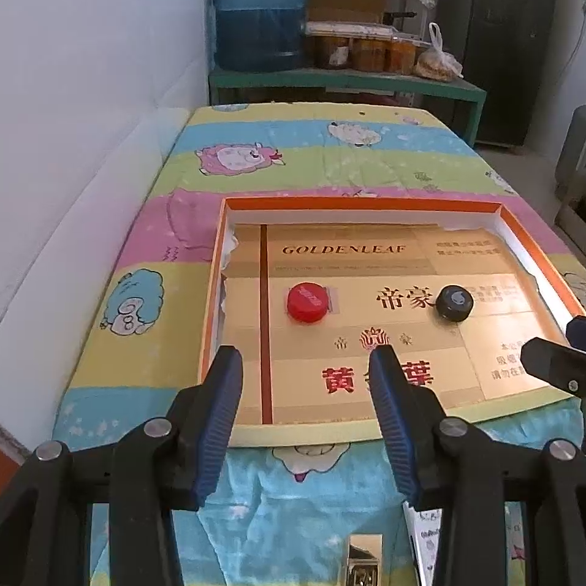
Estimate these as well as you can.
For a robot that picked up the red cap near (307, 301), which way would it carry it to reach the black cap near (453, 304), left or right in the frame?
Right
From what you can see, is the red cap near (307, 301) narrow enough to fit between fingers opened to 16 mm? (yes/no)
No
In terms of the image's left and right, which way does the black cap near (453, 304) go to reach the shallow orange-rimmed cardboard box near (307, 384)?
Left
